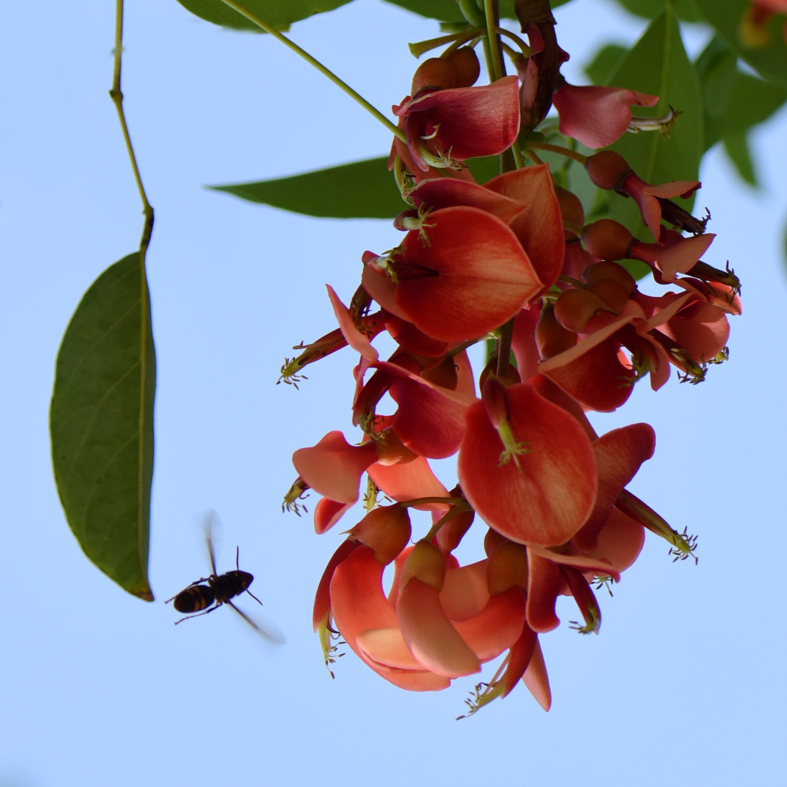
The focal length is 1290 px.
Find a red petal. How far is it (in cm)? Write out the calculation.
Position in the image: (540, 477)
Opposite edges: (505, 392), (560, 543)
Span in pixels = sqrt((560 - 505)**2 + (543 - 392)**2) = 161 px
Actual span ~ 4.1 cm
Distance = focal length * actual span / span in pixels = 1290 * 4.1 / 161 = 32.9 cm
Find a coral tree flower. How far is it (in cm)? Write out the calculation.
Position in the image: (460, 122)
Opposite edges: (407, 136), (519, 108)
Span in pixels = sqrt((519 - 407)**2 + (136 - 108)**2) = 115 px
Actual span ~ 3.1 cm
Distance = focal length * actual span / span in pixels = 1290 * 3.1 / 115 = 34.8 cm
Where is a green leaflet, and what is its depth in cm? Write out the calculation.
Position in the image: (109, 422)
Opposite edges: (106, 269), (109, 576)
Span in pixels = sqrt((109 - 106)**2 + (576 - 269)**2) = 307 px
Actual span ~ 9.8 cm
Distance = focal length * actual span / span in pixels = 1290 * 9.8 / 307 = 41.2 cm
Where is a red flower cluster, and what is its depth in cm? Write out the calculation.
Position in the image: (519, 404)
Opposite edges: (438, 688), (561, 50)
Span in pixels = sqrt((561 - 438)**2 + (688 - 50)**2) = 650 px
Actual span ~ 17.3 cm
Distance = focal length * actual span / span in pixels = 1290 * 17.3 / 650 = 34.3 cm
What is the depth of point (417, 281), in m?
0.340
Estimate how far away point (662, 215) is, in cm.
37.0
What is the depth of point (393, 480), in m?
0.393
